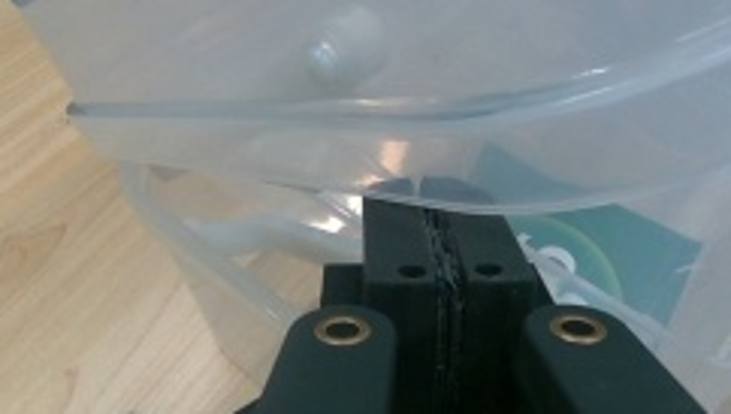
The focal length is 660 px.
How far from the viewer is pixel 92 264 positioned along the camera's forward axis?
0.288m

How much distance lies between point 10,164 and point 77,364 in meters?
0.125

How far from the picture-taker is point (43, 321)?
270 mm

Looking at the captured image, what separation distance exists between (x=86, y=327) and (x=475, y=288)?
0.227 m

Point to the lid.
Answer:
(490, 4)

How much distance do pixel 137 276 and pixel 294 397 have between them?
23.6 centimetres

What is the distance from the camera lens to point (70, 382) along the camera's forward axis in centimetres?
25.2

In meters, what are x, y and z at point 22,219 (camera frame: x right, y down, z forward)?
(-0.160, 0.006, 0.305)

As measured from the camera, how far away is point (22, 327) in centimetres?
26.8

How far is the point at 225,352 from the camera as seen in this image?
0.839ft

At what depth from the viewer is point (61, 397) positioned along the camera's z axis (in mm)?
248

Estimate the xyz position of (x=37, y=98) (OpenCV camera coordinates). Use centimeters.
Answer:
(-17.8, -5.9, 35.9)

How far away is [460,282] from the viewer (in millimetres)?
89

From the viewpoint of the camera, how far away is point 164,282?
0.280m
